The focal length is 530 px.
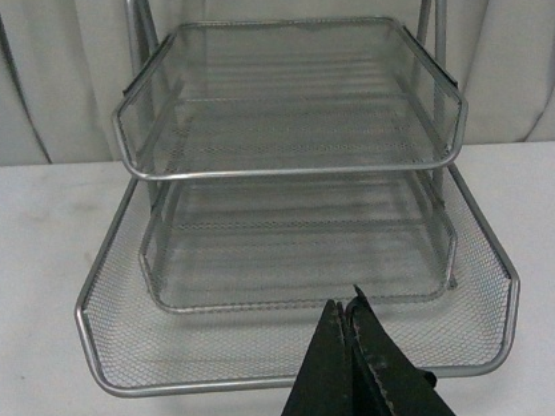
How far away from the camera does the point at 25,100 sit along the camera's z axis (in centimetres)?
67.8

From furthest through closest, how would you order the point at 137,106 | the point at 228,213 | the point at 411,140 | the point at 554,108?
the point at 554,108 → the point at 228,213 → the point at 411,140 → the point at 137,106

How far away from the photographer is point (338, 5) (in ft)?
2.068

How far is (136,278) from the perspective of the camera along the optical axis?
1.313ft

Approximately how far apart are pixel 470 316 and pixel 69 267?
0.402 m

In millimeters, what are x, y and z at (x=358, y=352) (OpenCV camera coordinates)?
(12, 22, 82)

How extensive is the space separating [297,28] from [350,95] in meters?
0.114

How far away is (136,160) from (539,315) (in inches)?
14.71

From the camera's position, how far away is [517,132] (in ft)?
2.419

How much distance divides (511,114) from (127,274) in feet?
1.880

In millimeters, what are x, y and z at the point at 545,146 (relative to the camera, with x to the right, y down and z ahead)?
(380, -87, 746)

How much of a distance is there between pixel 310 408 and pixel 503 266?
0.294m

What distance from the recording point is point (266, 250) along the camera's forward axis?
0.557 meters

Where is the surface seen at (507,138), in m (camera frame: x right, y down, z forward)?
(0.326, -0.098, 0.744)

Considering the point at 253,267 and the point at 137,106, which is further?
the point at 253,267

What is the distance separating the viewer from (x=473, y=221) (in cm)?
38.5

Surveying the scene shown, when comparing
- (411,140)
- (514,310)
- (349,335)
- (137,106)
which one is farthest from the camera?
(411,140)

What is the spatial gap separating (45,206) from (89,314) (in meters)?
0.386

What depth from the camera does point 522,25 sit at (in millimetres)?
640

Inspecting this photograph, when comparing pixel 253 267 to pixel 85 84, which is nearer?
pixel 253 267

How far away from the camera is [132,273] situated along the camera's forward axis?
0.394 metres

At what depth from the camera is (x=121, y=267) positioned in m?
0.376

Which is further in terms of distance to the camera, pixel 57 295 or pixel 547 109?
pixel 547 109
